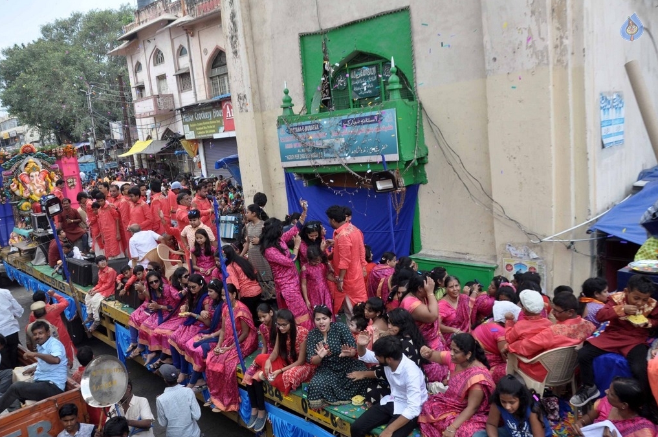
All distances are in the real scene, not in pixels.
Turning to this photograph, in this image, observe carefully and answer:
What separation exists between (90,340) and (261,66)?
20.5ft

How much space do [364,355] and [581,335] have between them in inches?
67.6

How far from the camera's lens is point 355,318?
456cm

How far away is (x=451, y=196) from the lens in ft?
24.9

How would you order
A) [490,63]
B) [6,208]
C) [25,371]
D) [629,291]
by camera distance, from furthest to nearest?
[6,208] > [490,63] > [25,371] > [629,291]

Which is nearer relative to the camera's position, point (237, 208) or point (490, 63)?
point (490, 63)

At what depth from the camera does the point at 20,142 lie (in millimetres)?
55738

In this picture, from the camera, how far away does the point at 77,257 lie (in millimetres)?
9363

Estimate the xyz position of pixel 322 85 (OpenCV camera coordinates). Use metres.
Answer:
(-0.12, -2.43, 8.94)

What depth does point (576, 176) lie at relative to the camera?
20.6ft

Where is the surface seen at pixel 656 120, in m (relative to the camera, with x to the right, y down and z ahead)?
(2.59, -0.78, 3.86)

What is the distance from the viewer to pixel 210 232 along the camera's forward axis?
22.7ft

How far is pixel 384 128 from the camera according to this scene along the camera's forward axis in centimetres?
717

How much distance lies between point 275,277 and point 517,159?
360 centimetres

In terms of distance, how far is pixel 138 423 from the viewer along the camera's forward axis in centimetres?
449

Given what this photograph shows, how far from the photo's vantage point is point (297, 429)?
468cm

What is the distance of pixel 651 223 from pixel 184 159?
930 inches

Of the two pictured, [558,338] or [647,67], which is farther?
[647,67]

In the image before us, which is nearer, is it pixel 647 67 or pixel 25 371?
pixel 25 371

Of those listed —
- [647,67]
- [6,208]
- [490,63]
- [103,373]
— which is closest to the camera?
[103,373]

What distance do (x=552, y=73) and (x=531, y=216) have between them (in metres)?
1.83

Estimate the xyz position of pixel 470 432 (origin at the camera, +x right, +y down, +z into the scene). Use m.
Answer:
(0.98, 1.48, 3.38)

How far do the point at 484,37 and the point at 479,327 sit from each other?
13.5 feet
